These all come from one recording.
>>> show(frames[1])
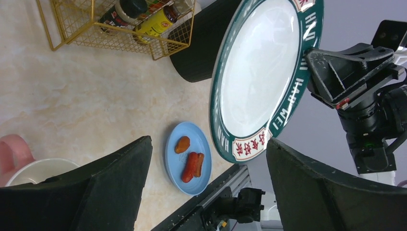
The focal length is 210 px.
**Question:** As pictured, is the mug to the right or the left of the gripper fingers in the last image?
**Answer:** left

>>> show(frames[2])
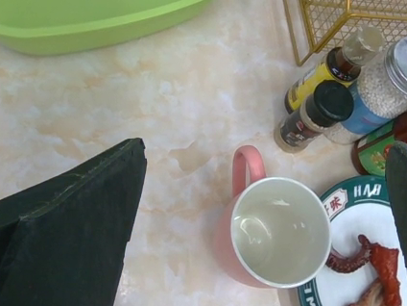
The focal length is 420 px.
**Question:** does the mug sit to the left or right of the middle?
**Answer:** right

